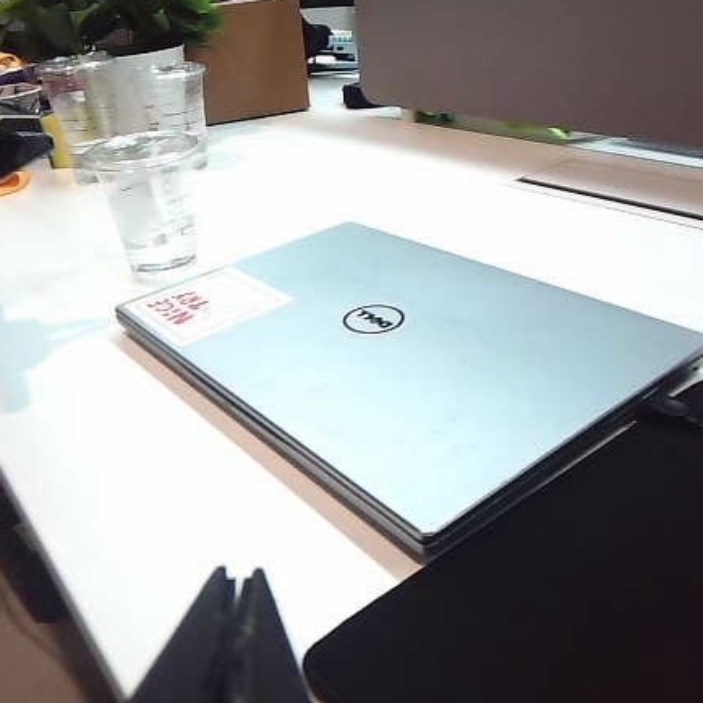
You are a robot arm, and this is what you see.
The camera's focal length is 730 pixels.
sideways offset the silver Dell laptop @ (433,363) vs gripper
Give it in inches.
right by 2.9 in
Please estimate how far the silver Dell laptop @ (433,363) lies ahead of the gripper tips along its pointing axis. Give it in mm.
283 mm
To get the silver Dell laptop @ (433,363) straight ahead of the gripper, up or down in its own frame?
down
